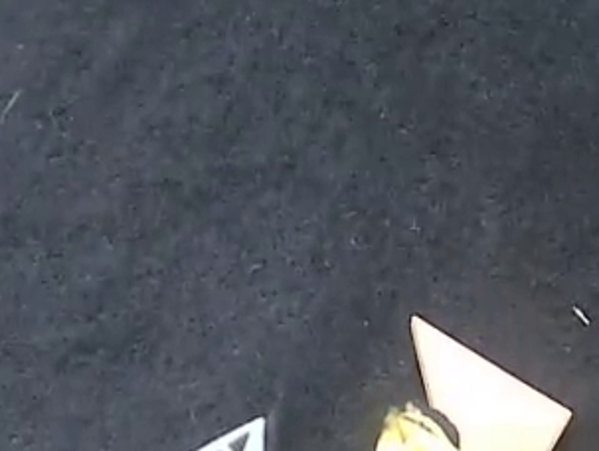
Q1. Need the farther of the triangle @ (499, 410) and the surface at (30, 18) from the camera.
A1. surface at (30, 18)

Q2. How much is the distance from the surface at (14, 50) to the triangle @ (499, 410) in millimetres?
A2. 138

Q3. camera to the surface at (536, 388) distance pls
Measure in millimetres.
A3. 171

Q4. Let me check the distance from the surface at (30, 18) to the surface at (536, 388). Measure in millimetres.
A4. 145

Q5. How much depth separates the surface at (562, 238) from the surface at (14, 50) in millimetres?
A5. 29

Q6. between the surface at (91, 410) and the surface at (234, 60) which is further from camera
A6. surface at (234, 60)

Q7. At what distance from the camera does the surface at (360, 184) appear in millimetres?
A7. 195

